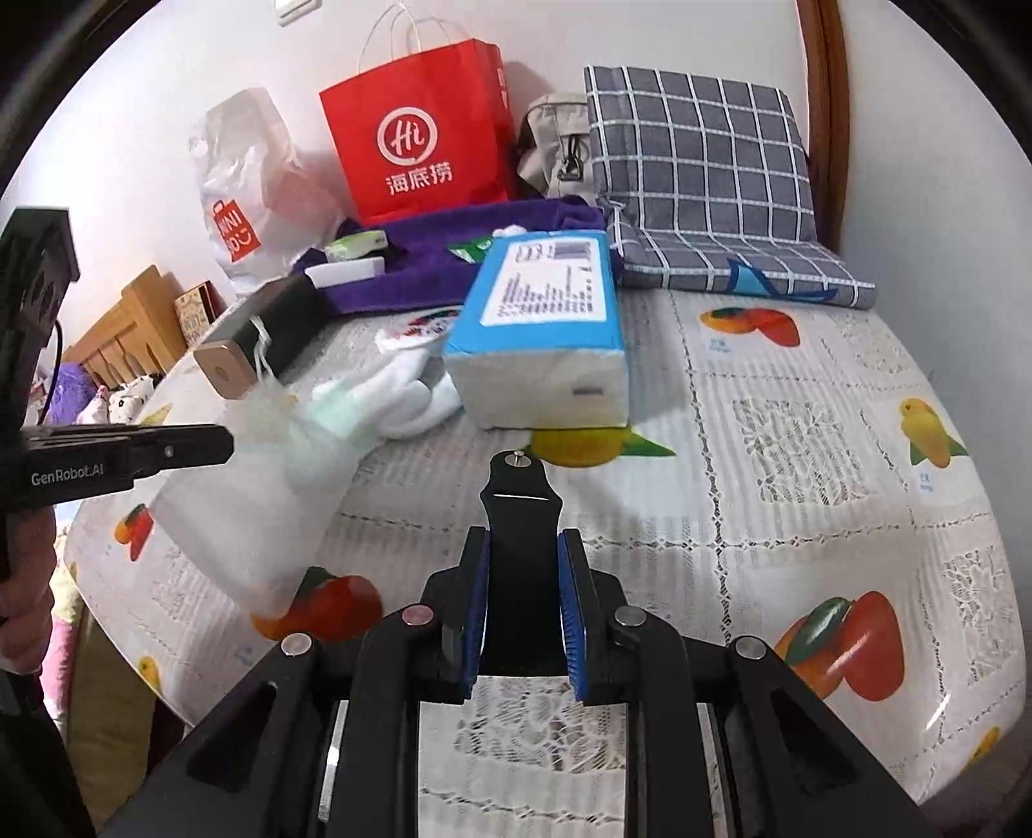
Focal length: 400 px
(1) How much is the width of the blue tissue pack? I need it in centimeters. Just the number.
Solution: 8.5
